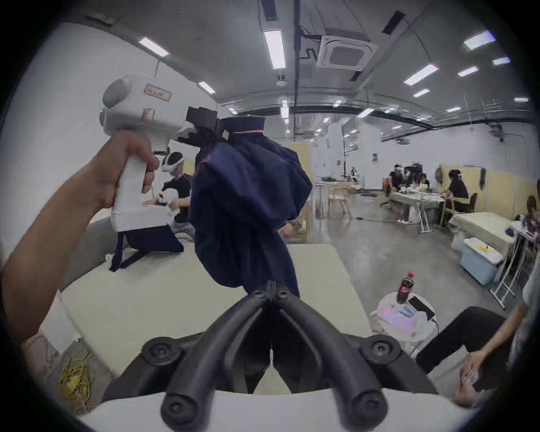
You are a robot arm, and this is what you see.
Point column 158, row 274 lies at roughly 0.8 m from the camera.
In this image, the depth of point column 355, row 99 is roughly 5.2 m.
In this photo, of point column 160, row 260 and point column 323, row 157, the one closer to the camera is point column 160, row 260.
